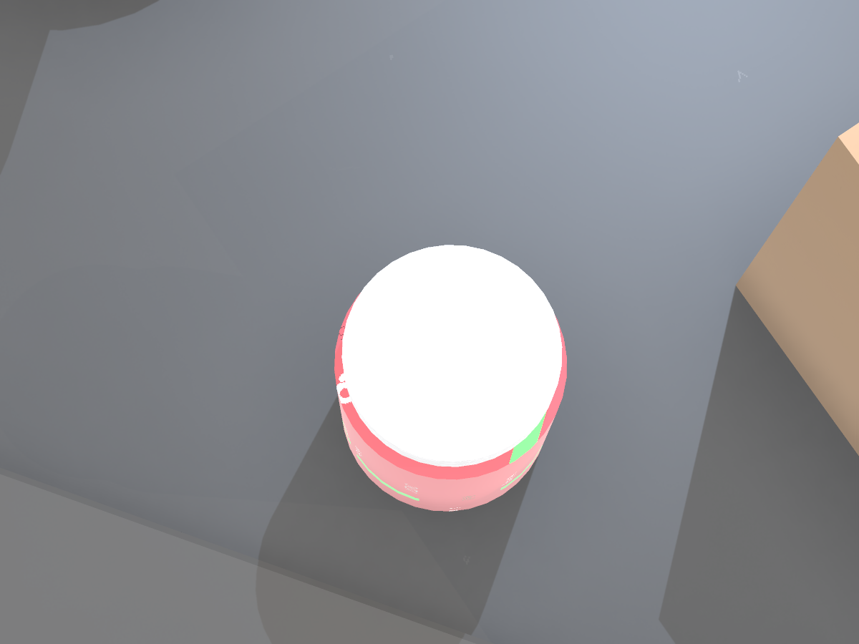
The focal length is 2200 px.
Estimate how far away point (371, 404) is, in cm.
59.3
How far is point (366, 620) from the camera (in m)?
0.672
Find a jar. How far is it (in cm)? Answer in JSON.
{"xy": [449, 376], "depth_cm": 59.4}
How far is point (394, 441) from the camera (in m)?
0.592
